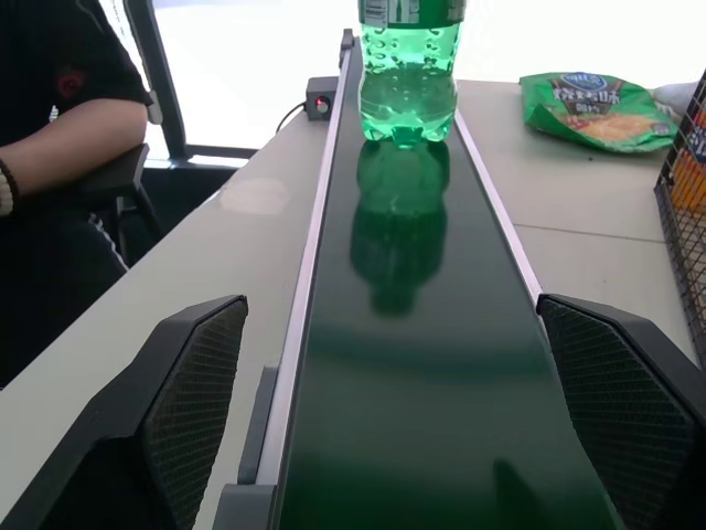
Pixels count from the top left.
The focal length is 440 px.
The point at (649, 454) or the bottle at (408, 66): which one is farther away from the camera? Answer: The bottle at (408, 66).
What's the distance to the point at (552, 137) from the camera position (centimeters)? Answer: 44.9 centimeters.
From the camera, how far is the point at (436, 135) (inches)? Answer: 11.0 inches.
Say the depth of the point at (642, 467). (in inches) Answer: 2.6 inches.
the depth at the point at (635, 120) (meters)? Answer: 0.436 meters.
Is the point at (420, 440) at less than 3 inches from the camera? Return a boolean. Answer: False
